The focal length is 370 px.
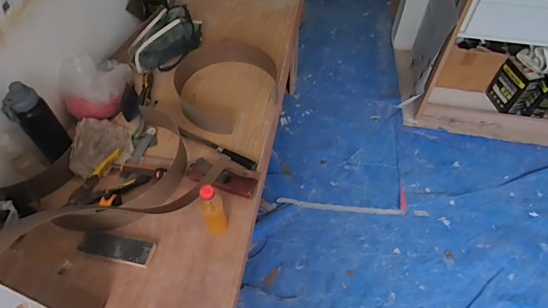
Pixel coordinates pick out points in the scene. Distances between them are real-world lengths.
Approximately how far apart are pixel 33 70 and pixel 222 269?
2.266ft

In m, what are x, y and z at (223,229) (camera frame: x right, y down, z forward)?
(-0.123, 0.182, 0.890)

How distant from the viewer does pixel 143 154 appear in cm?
105.0

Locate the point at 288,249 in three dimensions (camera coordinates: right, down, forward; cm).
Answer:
(5.7, 38.8, 149.4)

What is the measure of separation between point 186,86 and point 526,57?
145.8 centimetres

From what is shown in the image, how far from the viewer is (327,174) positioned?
1.691 metres

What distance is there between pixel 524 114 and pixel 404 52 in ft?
2.443

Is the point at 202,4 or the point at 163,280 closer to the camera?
the point at 163,280

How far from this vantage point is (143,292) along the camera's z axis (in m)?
0.811

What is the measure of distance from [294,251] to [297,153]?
0.485m

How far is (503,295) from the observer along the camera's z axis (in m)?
1.340

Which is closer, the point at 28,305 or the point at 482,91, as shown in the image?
the point at 28,305

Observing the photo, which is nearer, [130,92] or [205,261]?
[205,261]

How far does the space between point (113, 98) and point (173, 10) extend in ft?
1.472

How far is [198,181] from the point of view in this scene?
0.965 m

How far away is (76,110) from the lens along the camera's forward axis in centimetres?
104.0

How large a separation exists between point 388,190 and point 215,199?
105.1 cm

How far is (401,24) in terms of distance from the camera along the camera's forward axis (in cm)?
214.1

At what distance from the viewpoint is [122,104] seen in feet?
3.615

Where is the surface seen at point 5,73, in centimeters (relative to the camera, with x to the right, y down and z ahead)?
(-62.8, -18.8, 85.9)

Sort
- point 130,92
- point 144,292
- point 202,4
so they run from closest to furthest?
point 144,292, point 130,92, point 202,4

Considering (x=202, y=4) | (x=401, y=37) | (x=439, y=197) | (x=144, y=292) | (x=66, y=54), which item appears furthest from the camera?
(x=401, y=37)

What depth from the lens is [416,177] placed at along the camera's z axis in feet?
5.458
